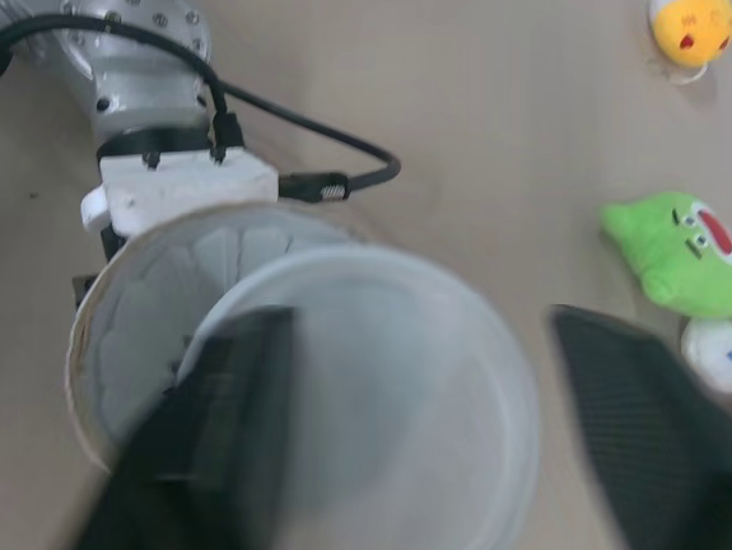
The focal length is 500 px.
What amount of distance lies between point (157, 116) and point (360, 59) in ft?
0.54

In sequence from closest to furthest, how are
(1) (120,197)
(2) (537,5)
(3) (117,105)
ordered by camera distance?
(1) (120,197) → (3) (117,105) → (2) (537,5)

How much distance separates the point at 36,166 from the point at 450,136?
0.24 metres

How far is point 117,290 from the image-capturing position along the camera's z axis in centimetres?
10.2

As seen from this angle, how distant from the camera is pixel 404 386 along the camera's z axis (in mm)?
105

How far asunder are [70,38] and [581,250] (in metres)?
0.31

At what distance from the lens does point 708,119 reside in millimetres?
452

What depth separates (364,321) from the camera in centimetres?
10.4

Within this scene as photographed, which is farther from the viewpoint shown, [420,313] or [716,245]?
[716,245]

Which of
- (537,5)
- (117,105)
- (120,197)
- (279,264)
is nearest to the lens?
(279,264)

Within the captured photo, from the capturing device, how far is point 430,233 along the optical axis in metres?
0.30

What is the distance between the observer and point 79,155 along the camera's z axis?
24.9 cm

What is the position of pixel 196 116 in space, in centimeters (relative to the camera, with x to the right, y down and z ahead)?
(-7.2, -6.7, 21.3)

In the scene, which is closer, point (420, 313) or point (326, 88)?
point (420, 313)

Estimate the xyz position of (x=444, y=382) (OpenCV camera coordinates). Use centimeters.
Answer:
(1.6, 2.2, 10.4)

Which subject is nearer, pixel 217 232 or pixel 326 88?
pixel 217 232

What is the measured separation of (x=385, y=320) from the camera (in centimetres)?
10.4

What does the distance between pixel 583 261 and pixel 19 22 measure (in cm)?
33.1

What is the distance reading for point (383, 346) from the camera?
0.10 metres

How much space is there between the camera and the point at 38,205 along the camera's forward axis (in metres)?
0.24

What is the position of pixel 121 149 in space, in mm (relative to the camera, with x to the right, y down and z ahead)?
(-97, -50, 200)

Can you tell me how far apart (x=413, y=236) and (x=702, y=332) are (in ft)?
0.72
